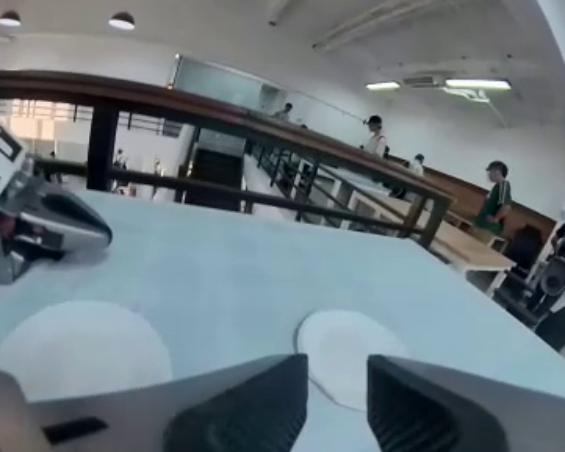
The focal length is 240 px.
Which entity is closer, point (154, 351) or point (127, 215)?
point (154, 351)

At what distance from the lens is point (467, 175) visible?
3.953 metres

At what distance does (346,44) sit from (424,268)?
237.08 inches

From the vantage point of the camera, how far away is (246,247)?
446mm

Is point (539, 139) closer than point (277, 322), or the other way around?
point (277, 322)

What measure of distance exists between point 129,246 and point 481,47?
15.456 feet

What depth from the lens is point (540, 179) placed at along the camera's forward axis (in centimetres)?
258.3

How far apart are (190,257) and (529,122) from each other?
18.547 feet

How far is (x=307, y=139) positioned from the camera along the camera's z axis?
661mm

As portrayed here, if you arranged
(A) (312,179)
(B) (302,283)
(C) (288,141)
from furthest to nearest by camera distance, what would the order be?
(A) (312,179), (C) (288,141), (B) (302,283)

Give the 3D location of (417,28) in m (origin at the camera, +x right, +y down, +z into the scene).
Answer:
(2.047, -3.368, 2.875)

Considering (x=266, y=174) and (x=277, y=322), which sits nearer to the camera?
(x=277, y=322)

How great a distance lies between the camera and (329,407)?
0.625 feet

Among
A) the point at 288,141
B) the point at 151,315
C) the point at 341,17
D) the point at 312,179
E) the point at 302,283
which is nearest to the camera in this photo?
the point at 151,315

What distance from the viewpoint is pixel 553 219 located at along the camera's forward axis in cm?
234.1

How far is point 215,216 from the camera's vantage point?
1.759 feet

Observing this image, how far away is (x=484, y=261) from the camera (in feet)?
3.267

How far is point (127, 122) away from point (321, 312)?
6799 mm

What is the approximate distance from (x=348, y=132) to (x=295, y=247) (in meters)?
5.949

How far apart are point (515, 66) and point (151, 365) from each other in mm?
4812

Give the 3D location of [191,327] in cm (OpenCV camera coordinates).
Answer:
(-10.3, 11.0, 24.9)

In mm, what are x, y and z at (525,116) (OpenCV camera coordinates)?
(4462, -2231, 2816)

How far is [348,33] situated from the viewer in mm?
3843
